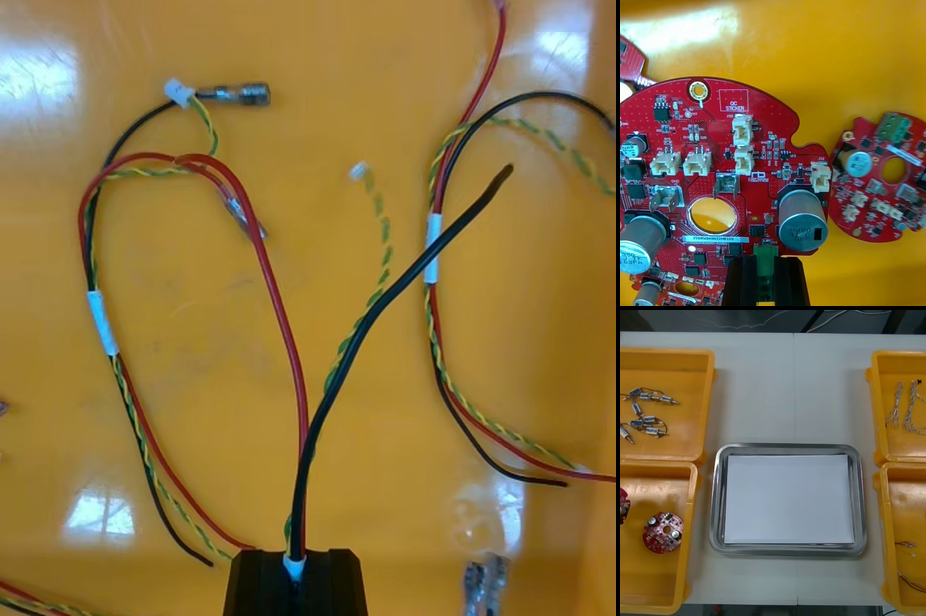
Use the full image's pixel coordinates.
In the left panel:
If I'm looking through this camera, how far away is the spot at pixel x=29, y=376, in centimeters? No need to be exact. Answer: Approximately 18 cm.
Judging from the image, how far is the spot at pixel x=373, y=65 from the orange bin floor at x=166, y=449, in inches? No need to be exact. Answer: Around 6 in.
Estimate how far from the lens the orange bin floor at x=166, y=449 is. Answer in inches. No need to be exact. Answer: 8 in or so.
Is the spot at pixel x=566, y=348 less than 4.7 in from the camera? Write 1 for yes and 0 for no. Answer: 0
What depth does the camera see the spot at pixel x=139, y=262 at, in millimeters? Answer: 174 mm, roughly.
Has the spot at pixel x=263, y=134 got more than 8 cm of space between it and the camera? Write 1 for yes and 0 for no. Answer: 1
